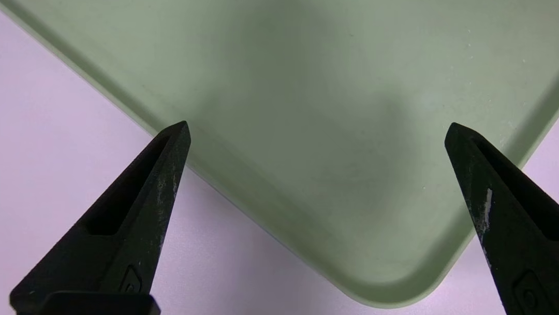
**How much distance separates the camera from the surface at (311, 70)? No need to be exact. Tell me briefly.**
Somewhere near 7 inches.

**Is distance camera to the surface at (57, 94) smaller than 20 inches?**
yep

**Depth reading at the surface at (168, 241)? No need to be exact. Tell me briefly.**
Maybe 7 inches.

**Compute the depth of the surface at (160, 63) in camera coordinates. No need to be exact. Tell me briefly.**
Looks like 7 inches.

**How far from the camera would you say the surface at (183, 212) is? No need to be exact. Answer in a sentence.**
I'd estimate 7 inches.

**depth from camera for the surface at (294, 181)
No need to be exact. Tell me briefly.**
About 7 inches from the camera.

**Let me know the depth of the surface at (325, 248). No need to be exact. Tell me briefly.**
Roughly 7 inches.

